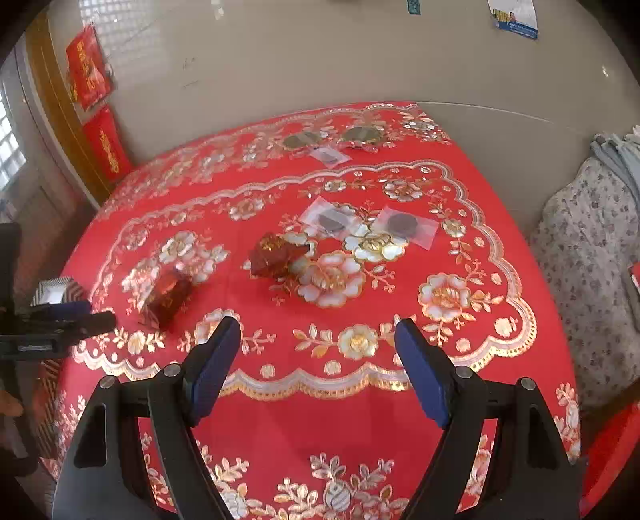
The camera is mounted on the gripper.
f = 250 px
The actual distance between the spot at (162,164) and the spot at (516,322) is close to 29.0 in.
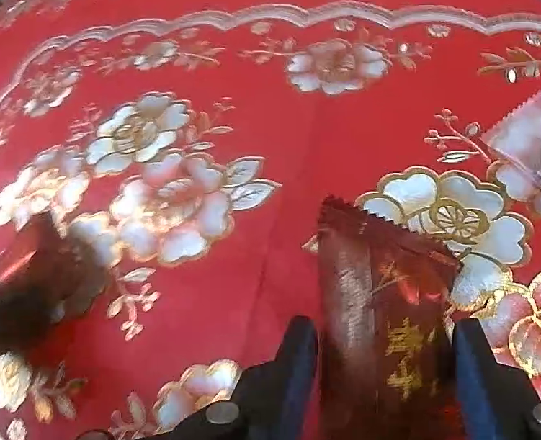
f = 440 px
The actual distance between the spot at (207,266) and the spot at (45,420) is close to 4.0 in.
